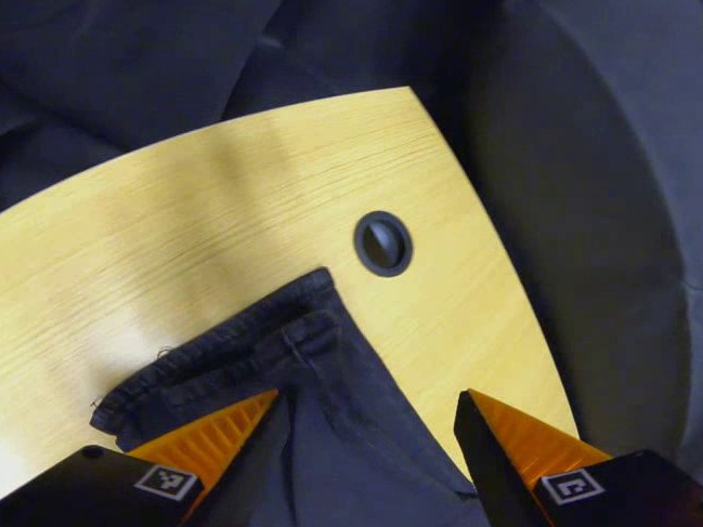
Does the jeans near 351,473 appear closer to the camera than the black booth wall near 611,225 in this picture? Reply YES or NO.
YES

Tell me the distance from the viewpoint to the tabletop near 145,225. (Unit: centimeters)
around 18.6 centimeters

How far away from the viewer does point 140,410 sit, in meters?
around 0.148 meters

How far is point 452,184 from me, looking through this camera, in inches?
around 13.2 inches

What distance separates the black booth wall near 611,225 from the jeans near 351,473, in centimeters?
around 31.5 centimeters

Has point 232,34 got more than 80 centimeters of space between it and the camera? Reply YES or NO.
NO

